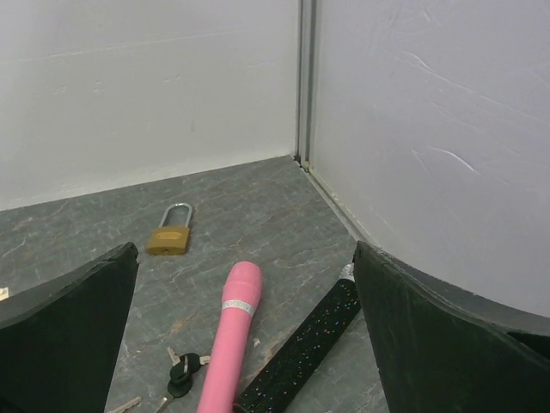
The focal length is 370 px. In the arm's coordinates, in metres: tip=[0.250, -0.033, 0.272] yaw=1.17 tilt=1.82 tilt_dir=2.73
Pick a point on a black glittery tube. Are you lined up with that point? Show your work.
Black glittery tube: pixel (271, 391)
Going straight down, the gripper lands: below the image
Error right in the image ≈ 0.008 m
Error up in the image ≈ 0.061 m
Image right, in the arm's axes = (cos(yaw), sin(yaw)) = (cos(1.17), sin(1.17)) = (0.390, 0.921)
Image up, in the arm's axes = (-sin(yaw), cos(yaw)) = (-0.921, 0.390)
Move = error right · image right + error up · image up = 0.008 · (0.390, 0.921) + 0.061 · (-0.921, 0.390) = (-0.053, 0.031) m
Target = tip + move = (0.250, -0.033) + (-0.053, 0.031) = (0.197, -0.002) m
Length of the move = √((-0.053)² + 0.031²) = 0.061 m
Lined up (within 0.02 m)? 0.061 ≥ 0.02, so no
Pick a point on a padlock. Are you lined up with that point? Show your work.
Padlock: pixel (169, 237)
Going straight down, the gripper lands: below the image
Error right in the image ≈ -0.129 m
Error up in the image ≈ 0.301 m
Image right, in the arm's axes = (cos(yaw), sin(yaw)) = (cos(1.17), sin(1.17)) = (0.390, 0.921)
Image up, in the arm's axes = (-sin(yaw), cos(yaw)) = (-0.921, 0.390)
Move = error right · image right + error up · image up = -0.129 · (0.390, 0.921) + 0.301 · (-0.921, 0.390) = (-0.328, -0.001) m
Target = tip + move = (0.250, -0.033) + (-0.328, -0.001) = (-0.078, -0.034) m
Length of the move = √((-0.328)² + (-0.001)²) = 0.328 m
Lined up (within 0.02 m)? 0.328 ≥ 0.02, so no
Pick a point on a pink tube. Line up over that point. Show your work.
Pink tube: pixel (242, 287)
Going straight down, the gripper lands: below the image
Error right in the image ≈ -0.018 m
Error up in the image ≈ 0.177 m
Image right, in the arm's axes = (cos(yaw), sin(yaw)) = (cos(1.17), sin(1.17)) = (0.390, 0.921)
Image up, in the arm's axes = (-sin(yaw), cos(yaw)) = (-0.921, 0.390)
Move = error right · image right + error up · image up = -0.018 · (0.390, 0.921) + 0.177 · (-0.921, 0.390) = (-0.170, 0.052) m
Target = tip + move = (0.250, -0.033) + (-0.170, 0.052) = (0.080, 0.019) m
Length of the move = √((-0.170)² + 0.052²) = 0.178 m
Lined up already (within 0.02 m)? 0.178 ≥ 0.02, so no
